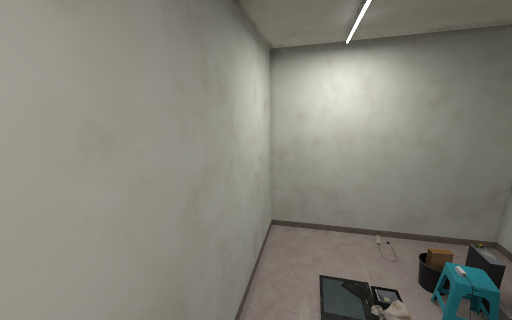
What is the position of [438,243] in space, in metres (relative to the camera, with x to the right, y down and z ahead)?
(2.446, 1.119, 2.859)

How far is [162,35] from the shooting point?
84.8 cm

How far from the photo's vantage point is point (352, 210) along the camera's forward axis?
10.087ft

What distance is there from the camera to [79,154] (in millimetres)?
559

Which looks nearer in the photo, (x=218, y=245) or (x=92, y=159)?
(x=92, y=159)

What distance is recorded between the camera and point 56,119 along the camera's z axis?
0.506 m

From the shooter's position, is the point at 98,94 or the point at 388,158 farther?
the point at 388,158

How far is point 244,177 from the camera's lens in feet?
6.420

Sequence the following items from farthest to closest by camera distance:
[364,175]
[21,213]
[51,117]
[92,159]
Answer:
[364,175], [92,159], [51,117], [21,213]

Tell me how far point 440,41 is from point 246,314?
138.19 inches

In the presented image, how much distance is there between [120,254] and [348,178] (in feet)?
9.435

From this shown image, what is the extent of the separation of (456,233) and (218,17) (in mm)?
3716

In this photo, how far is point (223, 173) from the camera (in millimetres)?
1484

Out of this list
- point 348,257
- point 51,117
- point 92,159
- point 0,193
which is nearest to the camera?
point 0,193

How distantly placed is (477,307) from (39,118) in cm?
314.3

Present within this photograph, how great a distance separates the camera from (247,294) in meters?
2.151

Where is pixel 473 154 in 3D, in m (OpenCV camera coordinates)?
(2.605, -0.066, 2.555)

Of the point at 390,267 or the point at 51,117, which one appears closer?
the point at 51,117

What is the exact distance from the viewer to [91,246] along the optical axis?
0.598 m

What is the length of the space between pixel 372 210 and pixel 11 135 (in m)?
3.428

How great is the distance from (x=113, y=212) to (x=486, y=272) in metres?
2.809

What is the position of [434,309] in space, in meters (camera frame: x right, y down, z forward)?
(1.625, 1.361, 1.943)

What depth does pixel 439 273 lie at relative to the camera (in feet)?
6.627
